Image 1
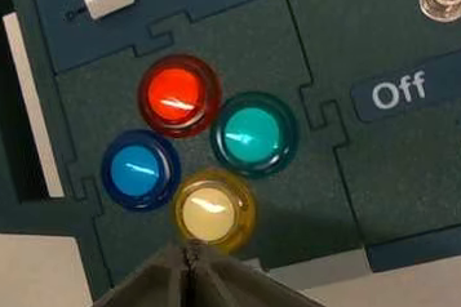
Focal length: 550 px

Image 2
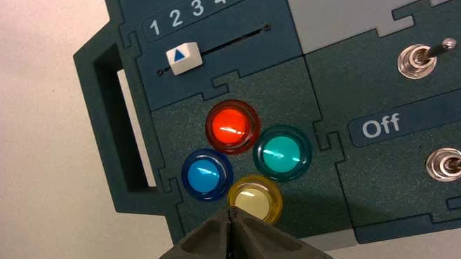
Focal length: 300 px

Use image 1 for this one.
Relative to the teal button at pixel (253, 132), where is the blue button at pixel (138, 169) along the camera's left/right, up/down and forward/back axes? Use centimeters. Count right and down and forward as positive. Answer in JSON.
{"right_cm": -4.2, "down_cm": 1.4, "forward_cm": 1.4}
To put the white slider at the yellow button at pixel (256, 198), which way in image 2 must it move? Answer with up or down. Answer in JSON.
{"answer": "down"}
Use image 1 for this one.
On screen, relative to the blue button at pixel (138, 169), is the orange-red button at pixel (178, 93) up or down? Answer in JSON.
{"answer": "up"}
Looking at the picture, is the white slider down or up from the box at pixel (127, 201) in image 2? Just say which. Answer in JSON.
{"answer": "up"}
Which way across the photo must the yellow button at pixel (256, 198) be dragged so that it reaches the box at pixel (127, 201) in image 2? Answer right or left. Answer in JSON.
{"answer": "left"}
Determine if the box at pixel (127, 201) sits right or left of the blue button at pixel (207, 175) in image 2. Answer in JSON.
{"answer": "left"}
